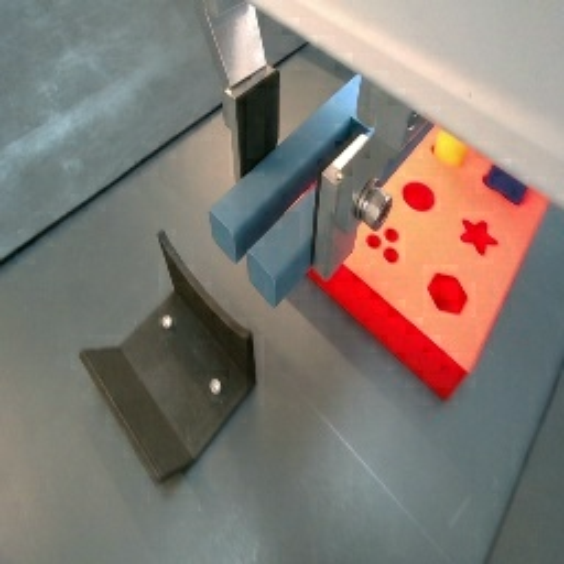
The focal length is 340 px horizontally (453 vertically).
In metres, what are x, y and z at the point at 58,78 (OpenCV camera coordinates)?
(-0.268, -0.188, 0.419)

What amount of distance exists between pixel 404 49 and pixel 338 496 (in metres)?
0.28

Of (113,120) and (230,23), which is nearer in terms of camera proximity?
(230,23)

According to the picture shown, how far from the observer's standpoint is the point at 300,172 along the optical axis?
0.15m

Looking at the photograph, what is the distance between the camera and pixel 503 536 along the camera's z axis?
0.870ft

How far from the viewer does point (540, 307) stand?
36.8 cm

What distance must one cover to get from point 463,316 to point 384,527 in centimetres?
15.3

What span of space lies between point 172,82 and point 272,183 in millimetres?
416

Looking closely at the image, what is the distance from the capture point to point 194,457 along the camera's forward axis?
29.5cm

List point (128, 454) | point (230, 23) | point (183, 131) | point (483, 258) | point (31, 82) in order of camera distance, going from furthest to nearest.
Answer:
point (183, 131) > point (31, 82) > point (483, 258) > point (128, 454) > point (230, 23)

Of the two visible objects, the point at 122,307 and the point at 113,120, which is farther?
the point at 113,120

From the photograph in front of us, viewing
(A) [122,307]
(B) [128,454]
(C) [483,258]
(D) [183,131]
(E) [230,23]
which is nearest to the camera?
(E) [230,23]

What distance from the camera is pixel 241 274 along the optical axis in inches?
15.31

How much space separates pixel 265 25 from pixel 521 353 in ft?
1.68

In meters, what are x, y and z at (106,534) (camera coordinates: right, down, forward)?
(-0.136, 0.153, 0.274)

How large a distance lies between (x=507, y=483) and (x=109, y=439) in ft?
1.15

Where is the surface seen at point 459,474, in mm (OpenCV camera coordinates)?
(158, 125, 294)

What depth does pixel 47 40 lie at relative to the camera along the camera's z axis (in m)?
0.41

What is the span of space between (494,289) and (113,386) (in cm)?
35.2

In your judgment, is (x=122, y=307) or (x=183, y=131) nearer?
(x=122, y=307)

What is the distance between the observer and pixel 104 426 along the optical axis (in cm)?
31.3

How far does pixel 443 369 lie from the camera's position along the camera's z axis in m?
0.30

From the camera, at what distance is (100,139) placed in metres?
0.44
